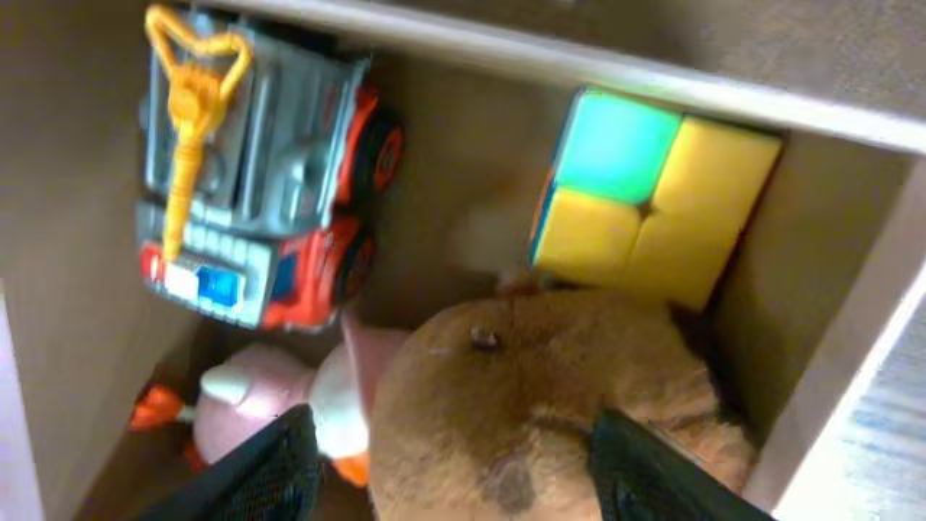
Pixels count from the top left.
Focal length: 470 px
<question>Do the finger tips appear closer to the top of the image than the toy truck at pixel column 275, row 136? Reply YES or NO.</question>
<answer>NO</answer>
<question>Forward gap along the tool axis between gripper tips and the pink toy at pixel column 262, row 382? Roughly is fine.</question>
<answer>~7 centimeters</answer>
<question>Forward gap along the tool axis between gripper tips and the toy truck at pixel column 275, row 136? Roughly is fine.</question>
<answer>~5 centimeters</answer>
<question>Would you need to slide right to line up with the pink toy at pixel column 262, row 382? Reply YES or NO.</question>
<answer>NO</answer>
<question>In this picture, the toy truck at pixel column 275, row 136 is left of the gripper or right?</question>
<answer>left</answer>
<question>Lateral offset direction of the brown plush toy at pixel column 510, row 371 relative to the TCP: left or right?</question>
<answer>right</answer>
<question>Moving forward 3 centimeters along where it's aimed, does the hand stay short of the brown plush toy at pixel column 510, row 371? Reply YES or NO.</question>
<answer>NO</answer>
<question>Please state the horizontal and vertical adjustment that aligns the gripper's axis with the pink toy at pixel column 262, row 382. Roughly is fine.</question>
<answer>7 centimeters left / 4 centimeters down</answer>
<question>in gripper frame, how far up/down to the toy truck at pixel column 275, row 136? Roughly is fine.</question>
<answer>5 centimeters up</answer>
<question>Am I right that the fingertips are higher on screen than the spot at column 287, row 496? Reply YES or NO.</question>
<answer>YES</answer>
